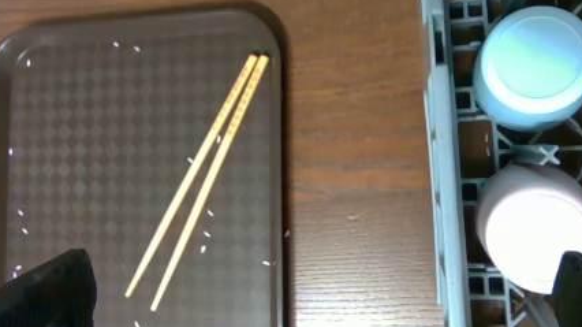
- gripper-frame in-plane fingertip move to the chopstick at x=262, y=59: Left: 5.9 centimeters; down: 3.2 centimeters
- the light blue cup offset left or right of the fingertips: Right: 10.5 centimeters
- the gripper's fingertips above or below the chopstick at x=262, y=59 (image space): Below
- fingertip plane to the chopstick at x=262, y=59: 28.9 centimeters
